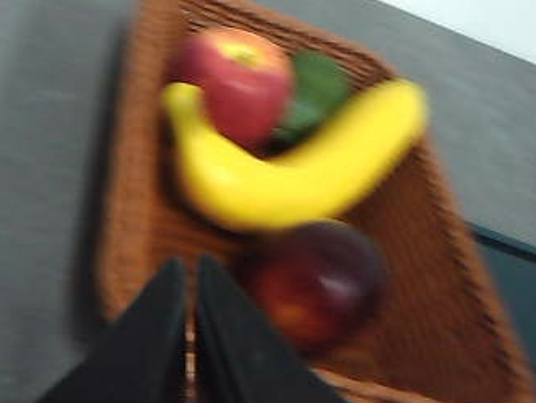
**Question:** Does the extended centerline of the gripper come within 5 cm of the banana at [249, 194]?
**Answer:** no

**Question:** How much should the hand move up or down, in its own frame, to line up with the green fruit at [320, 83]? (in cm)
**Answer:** down by 7.6

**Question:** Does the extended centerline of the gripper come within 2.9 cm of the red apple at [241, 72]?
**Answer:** no

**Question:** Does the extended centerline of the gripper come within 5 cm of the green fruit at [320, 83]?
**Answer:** no

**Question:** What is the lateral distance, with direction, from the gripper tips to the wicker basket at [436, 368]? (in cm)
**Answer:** right by 11.3

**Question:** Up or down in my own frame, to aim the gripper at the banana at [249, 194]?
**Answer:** down

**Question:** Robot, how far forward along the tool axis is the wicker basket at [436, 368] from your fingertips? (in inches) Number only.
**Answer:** 6.9

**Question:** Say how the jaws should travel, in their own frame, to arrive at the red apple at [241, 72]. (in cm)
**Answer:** right by 2.6, then down by 5.1, then forward by 26.5

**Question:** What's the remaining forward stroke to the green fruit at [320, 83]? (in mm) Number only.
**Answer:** 320

